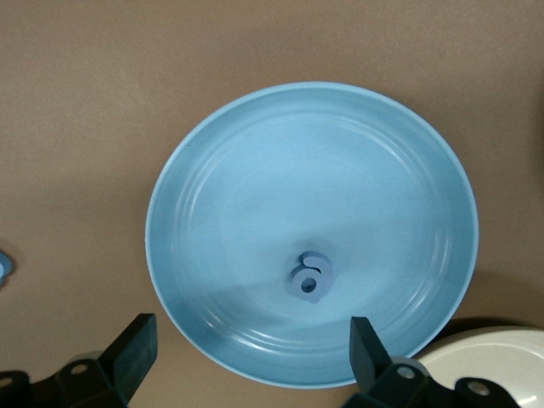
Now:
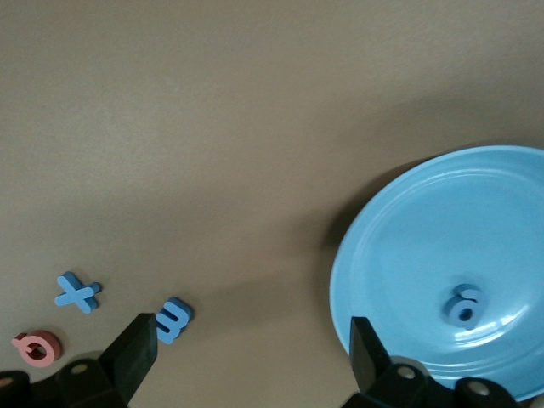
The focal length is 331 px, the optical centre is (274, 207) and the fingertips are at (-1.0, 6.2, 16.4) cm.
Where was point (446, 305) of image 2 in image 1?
[290, 274]
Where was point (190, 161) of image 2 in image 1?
out of view
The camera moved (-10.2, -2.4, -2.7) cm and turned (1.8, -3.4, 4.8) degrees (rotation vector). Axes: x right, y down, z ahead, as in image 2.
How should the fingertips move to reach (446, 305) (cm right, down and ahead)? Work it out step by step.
Same point in image 1: (290, 274)
Lens distortion: small
Corrected for the turn = (290, 274) rotated by (-1.8, 3.4, -4.8) degrees = (316, 283)
Disparity in x = 316 - 446 = -130 px
Pixels from centre = 316 - 274 = 42 px
Depth = (focal length · move right - pixels from centre · move ahead) / disparity = (331 · (-10.2) - 42 · (-2.7)) / (-130) = (-3376.2 - (-113.4)) / (-130) = -3262.8 / (-130) = 25.1 cm
Right of the camera ≈ 13.2 cm
Down from the camera ≈ 7.5 cm
From the fingertips = (right, down, depth) - fingertips = (13.2, 7.5, 25.1) - (-1.0, 6.2, 16.4) = (14.2, 1.3, 8.7) cm
If I closed now, would that point be between the fingertips? no
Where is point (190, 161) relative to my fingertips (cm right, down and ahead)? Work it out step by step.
Same point in image 1: out of view, so can't triangulate
Depth ≈ 23.8 cm
Right of the camera = (x - centre x) · depth / focal length = (190 - 274) · 23.8 / 331 = -6.0 cm
Down from the camera = (y - centre y) · depth / focal length = (161 - 207) · 23.8 / 331 = -3.3 cm
From the fingertips = (right, down, depth) - fingertips = (-6.0, -3.3, 23.8) - (-1.0, 6.2, 16.4) = (-5.0, -9.5, 7.4) cm
If I closed now, would that point be between the fingertips? no
